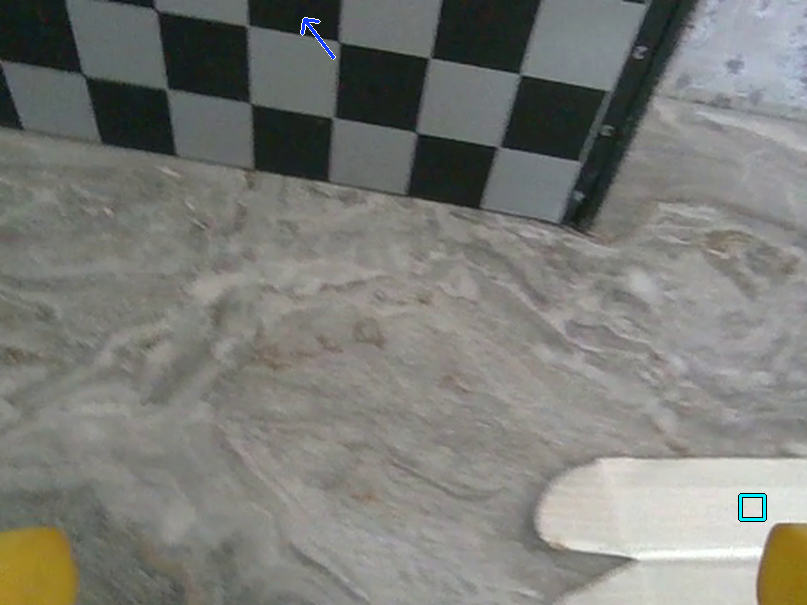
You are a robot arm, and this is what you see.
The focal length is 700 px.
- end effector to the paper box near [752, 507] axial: 5.8 inches
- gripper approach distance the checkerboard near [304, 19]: 9.8 inches
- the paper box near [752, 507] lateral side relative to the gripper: Right
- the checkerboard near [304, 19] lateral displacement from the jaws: Left by 1.8 inches
